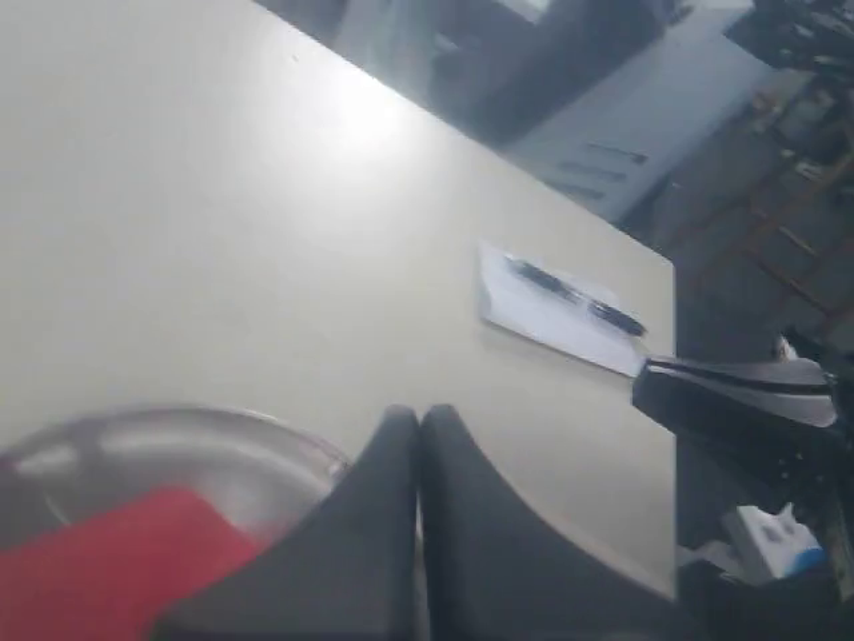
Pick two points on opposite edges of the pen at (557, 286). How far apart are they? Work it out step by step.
Physical span ≈ 13.7 cm
Edge pixels: (509, 261), (643, 332)
Span in the image = √((643 − 509)² + (332 − 261)²) = 152 px
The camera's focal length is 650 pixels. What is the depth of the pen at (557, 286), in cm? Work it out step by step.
Depth = focal length × physical span ÷ span in the image = 650 × 13.7 ÷ 152 = 58.6 cm
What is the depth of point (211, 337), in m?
0.406
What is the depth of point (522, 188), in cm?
69.0
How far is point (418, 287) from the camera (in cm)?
51.6
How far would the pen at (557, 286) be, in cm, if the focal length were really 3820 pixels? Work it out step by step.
Depth = focal length × physical span ÷ span in the image = 3820 × 13.7 ÷ 152 = 344.3 cm
